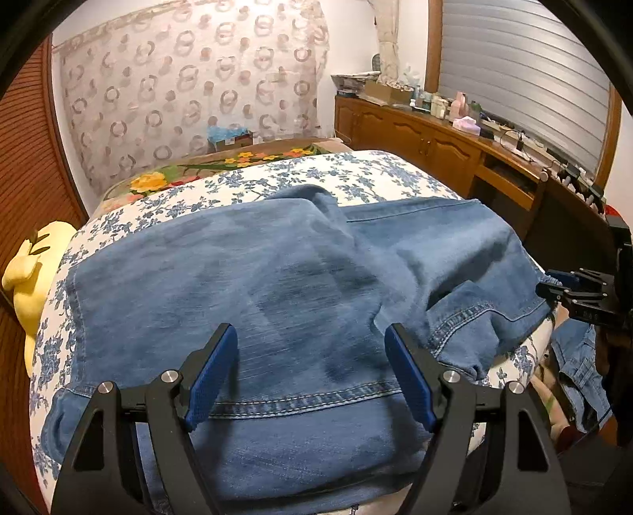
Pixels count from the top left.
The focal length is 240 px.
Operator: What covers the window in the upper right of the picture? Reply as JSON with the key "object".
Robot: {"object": "grey blinds"}
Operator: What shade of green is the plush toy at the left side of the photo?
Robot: The plush toy isn't green; it is yellow.
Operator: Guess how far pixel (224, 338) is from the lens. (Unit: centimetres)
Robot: 10.1 centimeters
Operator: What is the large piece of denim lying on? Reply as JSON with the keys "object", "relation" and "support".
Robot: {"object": "large piece of denim", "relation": "on", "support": "white fabric with a blue floral pattern"}
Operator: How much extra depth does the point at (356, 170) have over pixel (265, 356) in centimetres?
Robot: 27.3 centimeters
